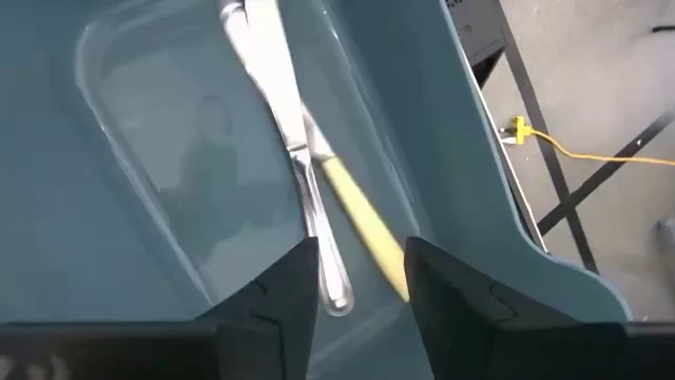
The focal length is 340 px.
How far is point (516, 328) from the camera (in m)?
0.055
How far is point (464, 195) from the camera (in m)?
0.204
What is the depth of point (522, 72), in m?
1.435
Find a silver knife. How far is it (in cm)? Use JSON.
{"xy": [251, 19], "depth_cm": 19.3}
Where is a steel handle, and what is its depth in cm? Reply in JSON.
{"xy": [333, 279], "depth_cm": 22.3}
